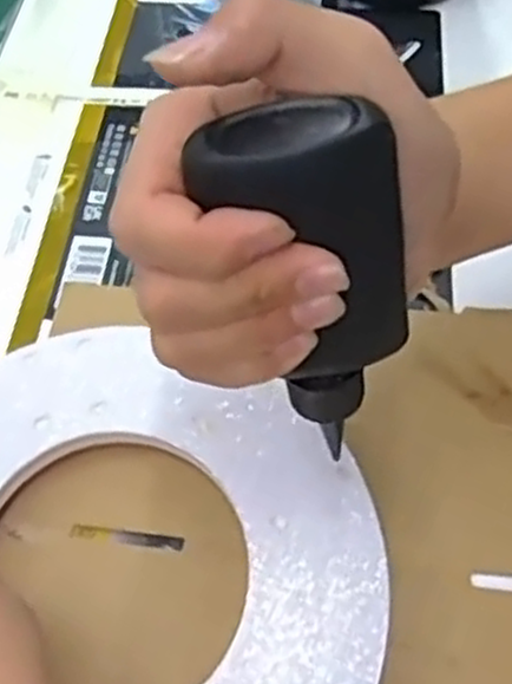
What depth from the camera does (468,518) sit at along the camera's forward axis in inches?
13.88

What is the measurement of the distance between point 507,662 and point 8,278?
257 mm

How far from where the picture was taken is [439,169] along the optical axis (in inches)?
9.47

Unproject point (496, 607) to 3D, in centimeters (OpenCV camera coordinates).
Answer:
(8.5, 9.3, 34.0)

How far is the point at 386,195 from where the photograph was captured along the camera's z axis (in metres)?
0.24

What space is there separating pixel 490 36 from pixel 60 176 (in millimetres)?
251

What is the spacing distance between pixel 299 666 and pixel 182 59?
204 mm

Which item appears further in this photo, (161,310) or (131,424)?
(131,424)

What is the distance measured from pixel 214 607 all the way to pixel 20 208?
0.710 ft

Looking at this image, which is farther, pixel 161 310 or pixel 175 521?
pixel 175 521

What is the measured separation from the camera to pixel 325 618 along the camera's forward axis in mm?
317

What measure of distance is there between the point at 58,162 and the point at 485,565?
0.901 feet

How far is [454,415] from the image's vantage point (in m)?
0.37

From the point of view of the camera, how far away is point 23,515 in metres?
0.36

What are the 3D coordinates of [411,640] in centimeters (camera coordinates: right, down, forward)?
(5.4, 10.3, 33.3)

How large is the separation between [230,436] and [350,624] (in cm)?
7.9

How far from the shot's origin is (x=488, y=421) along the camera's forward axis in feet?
1.21

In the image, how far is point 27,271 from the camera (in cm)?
41.1

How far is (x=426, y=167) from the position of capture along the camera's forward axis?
236mm

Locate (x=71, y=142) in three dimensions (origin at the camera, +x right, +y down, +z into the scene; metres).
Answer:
(-0.098, -0.106, 0.455)
